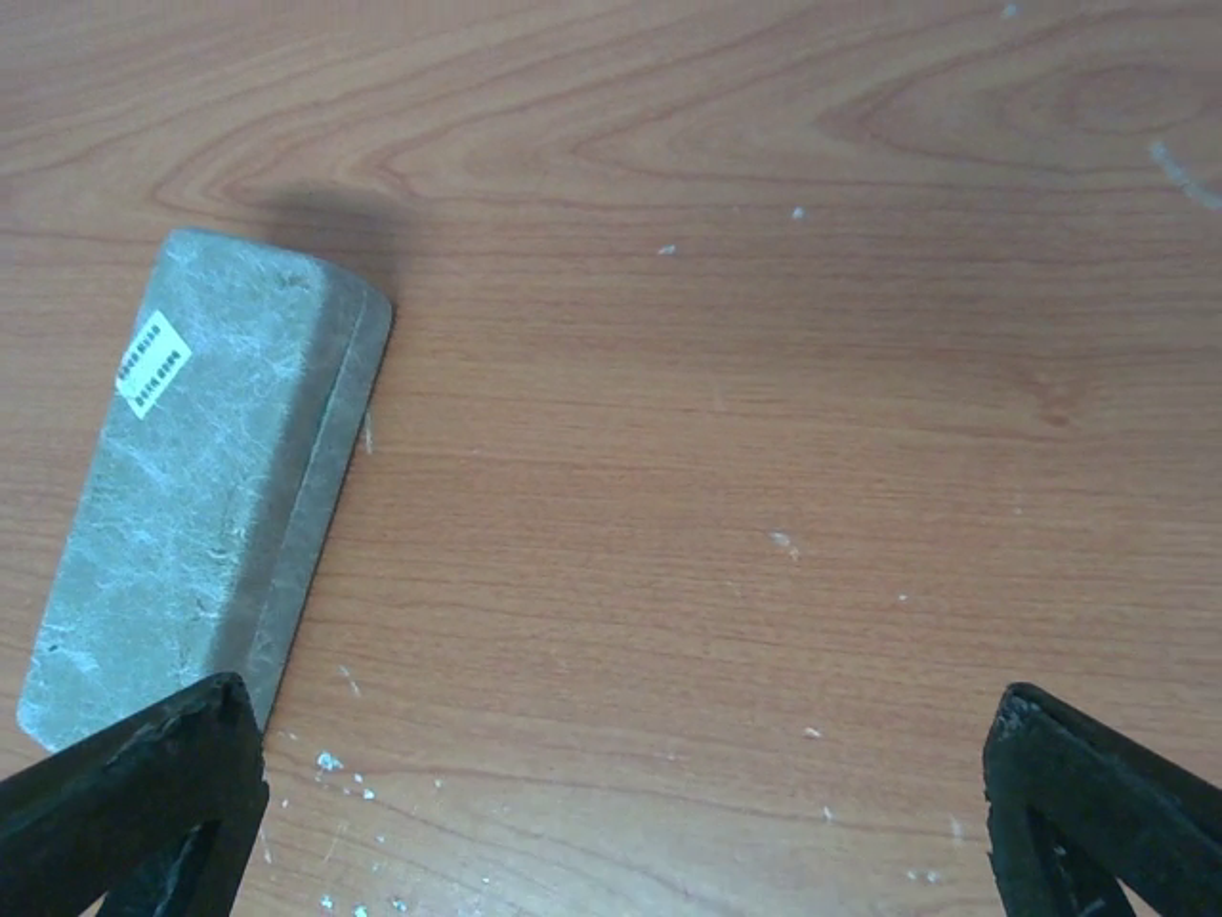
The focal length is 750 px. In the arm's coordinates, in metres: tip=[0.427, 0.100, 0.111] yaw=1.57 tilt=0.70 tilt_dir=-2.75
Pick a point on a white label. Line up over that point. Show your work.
White label: pixel (159, 352)
Spot straight below the gripper: (745, 641)
Gap right in the picture ≈ -0.160 m
Gap up in the picture ≈ 0.081 m
Picture right, in the arm's axes = (cos(yaw), sin(yaw)) = (cos(1.57), sin(1.57)) = (0.001, 1.000)
Picture up, in the arm's axes = (-sin(yaw), cos(yaw)) = (-1.000, 0.001)
Move = gap right × picture right + gap up × picture up = -0.160 × (0.001, 1.000) + 0.081 × (-1.000, 0.001) = (-0.081, -0.160) m
Goal = tip + move = (0.427, 0.100) + (-0.081, -0.160) = (0.346, -0.060) m
Length of the move = √((-0.081)² + (-0.160)²) = 0.179 m
Lined up before the move (within 0.02 m)? 0.179 ≥ 0.02, so no
